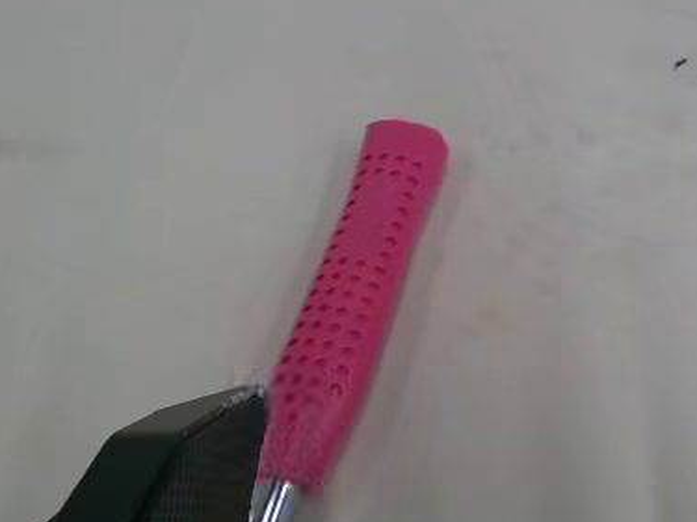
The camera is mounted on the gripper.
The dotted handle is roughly 2.0 cm across.
